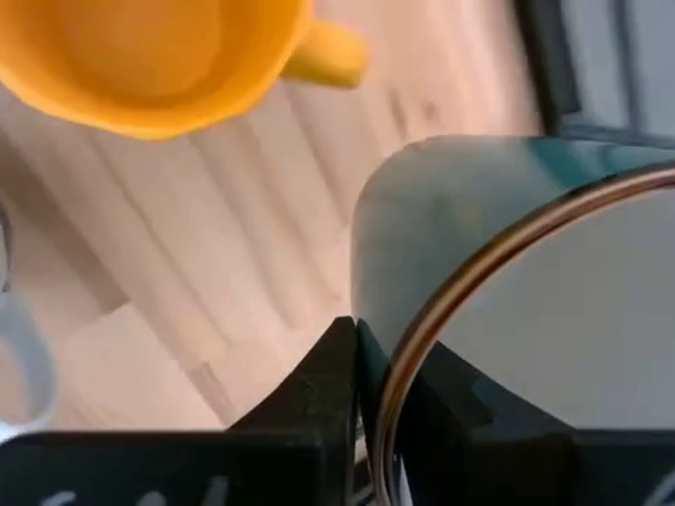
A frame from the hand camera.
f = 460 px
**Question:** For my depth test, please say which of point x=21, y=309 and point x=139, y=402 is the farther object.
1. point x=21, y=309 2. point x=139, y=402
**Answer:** 2. point x=139, y=402

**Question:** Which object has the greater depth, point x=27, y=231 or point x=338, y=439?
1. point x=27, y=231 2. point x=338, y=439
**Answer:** 1. point x=27, y=231

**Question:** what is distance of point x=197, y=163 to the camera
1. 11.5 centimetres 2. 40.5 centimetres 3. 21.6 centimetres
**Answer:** 3. 21.6 centimetres

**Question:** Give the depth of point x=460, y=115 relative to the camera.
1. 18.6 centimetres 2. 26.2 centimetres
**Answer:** 2. 26.2 centimetres

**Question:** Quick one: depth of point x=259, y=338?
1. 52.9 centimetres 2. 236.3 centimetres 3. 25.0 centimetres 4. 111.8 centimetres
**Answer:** 3. 25.0 centimetres

